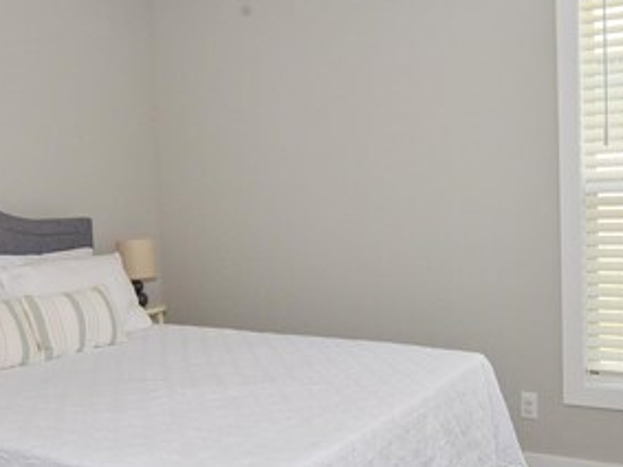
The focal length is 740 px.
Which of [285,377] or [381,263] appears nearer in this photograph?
[285,377]

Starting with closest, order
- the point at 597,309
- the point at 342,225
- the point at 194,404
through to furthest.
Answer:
1. the point at 194,404
2. the point at 597,309
3. the point at 342,225

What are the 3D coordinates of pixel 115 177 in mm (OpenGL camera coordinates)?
(-1140, 327, -4310)

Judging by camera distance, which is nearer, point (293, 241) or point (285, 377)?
point (285, 377)

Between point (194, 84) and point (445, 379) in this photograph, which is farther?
point (194, 84)

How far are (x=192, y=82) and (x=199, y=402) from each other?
2.63 m

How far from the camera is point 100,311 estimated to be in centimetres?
313

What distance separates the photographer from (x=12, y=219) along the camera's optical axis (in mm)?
3547

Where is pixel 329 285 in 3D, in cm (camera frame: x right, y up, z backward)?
(10, -28, -405)

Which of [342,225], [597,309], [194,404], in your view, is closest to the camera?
[194,404]

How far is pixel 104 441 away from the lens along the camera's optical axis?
6.16 ft

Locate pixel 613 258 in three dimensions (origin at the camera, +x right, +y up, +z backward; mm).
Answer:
(1358, -114, -3365)

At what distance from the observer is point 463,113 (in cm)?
364

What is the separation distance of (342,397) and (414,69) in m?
2.05

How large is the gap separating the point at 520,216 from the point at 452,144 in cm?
49

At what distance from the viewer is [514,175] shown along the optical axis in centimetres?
353

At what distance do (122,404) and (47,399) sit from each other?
25 cm

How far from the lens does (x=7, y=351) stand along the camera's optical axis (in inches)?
107

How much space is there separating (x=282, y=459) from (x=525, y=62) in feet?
8.01

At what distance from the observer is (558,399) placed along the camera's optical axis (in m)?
3.49

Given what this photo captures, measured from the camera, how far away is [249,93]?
4243mm

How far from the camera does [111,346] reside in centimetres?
313

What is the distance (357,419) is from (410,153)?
2.02 metres
